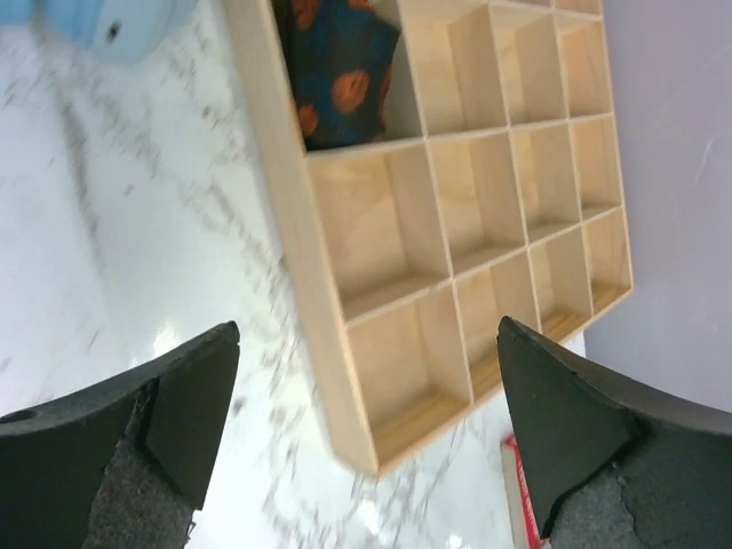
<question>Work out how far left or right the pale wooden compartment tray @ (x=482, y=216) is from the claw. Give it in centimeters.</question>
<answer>11.1 right</answer>
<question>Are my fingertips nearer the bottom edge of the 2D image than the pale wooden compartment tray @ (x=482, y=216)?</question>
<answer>yes</answer>
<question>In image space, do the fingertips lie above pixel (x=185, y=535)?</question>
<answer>yes</answer>
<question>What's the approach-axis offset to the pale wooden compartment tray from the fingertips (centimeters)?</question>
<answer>24.7</answer>
